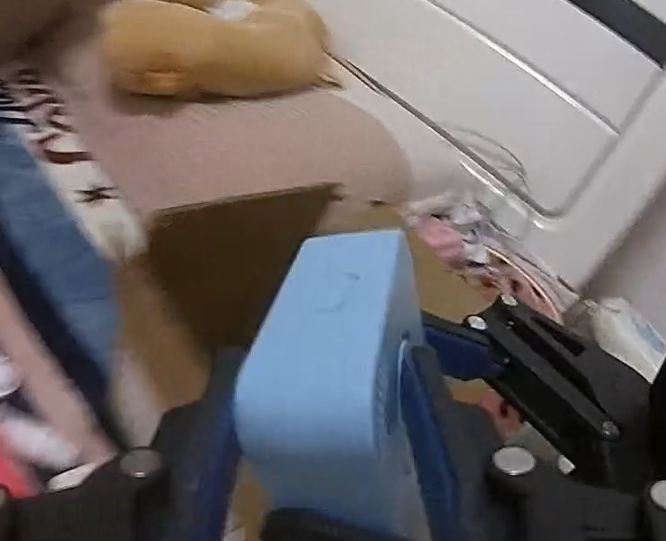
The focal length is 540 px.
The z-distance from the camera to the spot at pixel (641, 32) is 57 cm.
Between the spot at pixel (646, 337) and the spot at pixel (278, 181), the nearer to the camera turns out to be the spot at pixel (278, 181).
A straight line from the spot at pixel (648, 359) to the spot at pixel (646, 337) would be 5 cm long.
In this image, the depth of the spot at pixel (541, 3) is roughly 63 cm.
